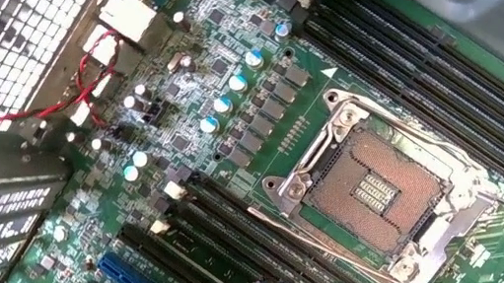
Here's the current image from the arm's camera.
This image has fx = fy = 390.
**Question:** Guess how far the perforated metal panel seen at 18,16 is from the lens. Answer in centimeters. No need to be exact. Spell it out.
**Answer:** Fifteen centimetres.

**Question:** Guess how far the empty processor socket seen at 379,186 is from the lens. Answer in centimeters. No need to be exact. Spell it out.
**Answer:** Twenty centimetres.

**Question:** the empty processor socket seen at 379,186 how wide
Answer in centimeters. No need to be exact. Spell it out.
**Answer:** Six centimetres.

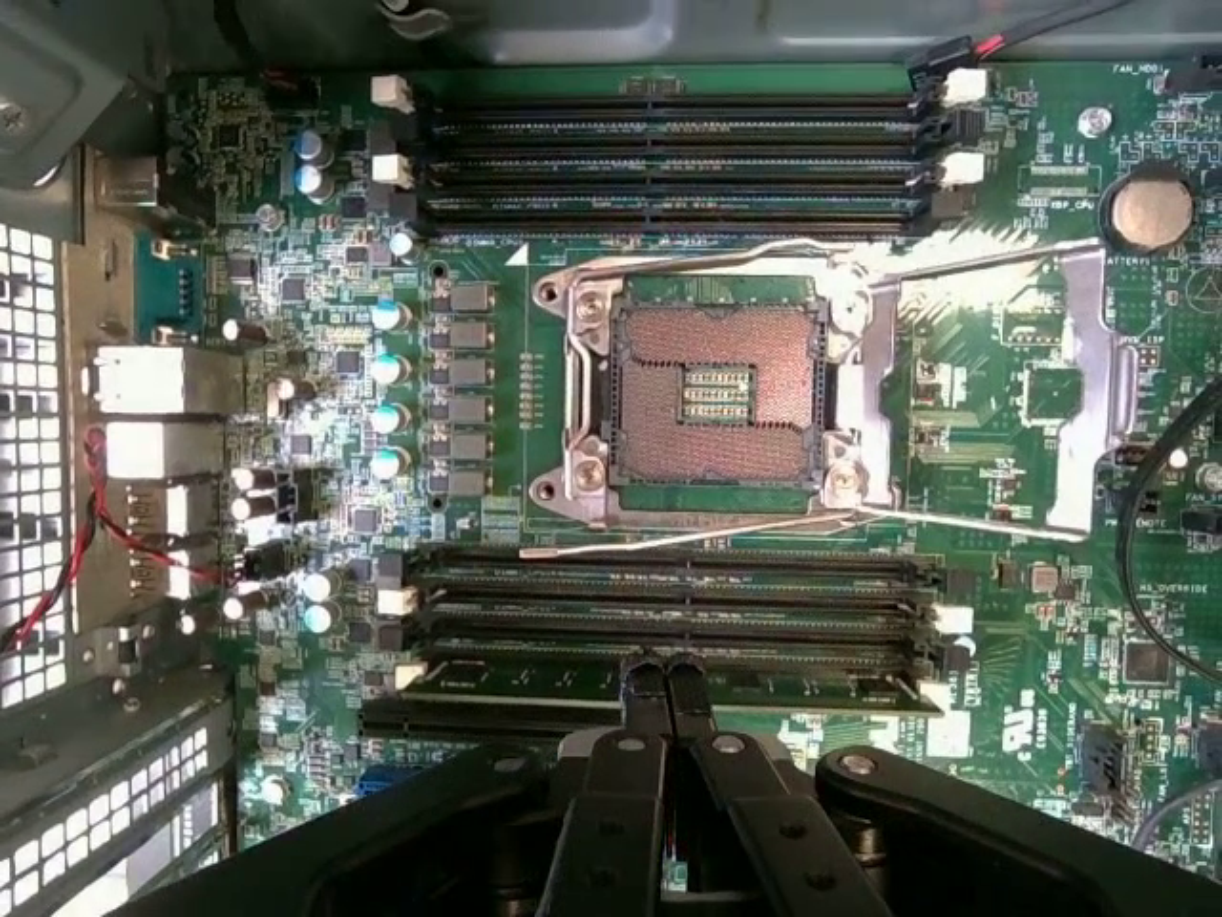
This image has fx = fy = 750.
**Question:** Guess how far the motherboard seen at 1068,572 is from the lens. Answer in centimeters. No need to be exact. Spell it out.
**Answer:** Twenty-one centimetres.

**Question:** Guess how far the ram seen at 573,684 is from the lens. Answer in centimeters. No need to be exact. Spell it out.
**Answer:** Twenty centimetres.

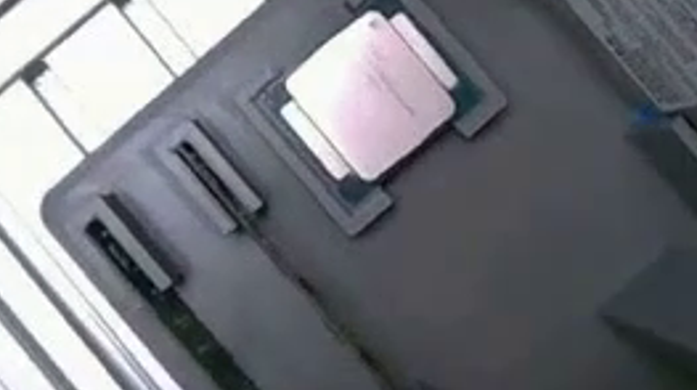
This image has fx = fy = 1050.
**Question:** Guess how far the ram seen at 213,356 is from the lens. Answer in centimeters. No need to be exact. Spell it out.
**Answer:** Thirty-two centimetres.

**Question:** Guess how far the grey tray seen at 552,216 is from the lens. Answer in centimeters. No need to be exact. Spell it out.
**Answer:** Thirty-three centimetres.

